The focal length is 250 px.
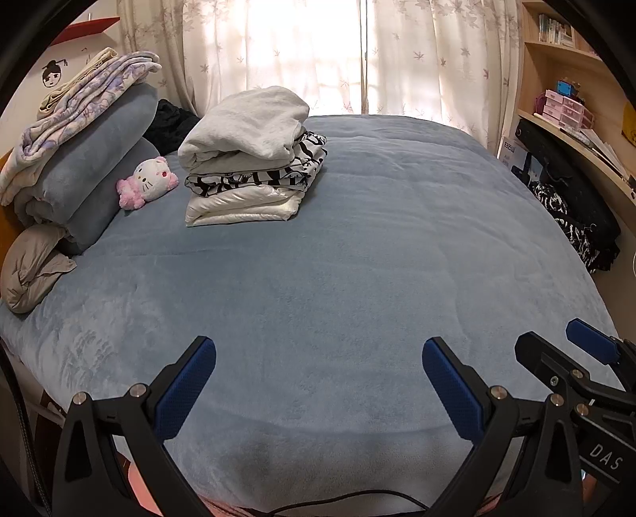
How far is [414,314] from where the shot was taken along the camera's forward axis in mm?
333

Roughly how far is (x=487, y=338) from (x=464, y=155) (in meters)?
0.785

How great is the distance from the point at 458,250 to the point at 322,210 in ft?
0.963

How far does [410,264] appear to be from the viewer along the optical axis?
0.398 m

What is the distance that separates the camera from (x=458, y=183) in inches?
23.63

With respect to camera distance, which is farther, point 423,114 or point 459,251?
point 423,114

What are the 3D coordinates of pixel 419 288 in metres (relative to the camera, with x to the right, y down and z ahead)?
(0.163, 0.029, 0.364)

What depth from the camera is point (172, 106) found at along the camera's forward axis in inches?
37.87

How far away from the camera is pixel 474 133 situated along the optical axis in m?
1.001

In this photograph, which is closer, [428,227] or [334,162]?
[428,227]

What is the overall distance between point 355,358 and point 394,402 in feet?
0.253

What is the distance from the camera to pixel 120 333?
0.310 meters

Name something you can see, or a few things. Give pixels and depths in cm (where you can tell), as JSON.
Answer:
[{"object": "grey pillow", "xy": [32, 271]}, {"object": "black-and-white garment", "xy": [572, 227]}, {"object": "Hello Kitty plush", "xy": [149, 181], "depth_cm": 60.0}, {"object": "black cable", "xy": [377, 492]}, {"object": "blue bed", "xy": [358, 259], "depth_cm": 41.4}]

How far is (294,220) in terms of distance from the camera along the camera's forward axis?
500 millimetres

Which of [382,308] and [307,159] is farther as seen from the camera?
[307,159]

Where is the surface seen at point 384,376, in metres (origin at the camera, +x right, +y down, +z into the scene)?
(0.084, 0.132, 0.276)

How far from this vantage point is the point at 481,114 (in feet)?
2.918

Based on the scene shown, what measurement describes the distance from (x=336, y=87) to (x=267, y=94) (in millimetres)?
859
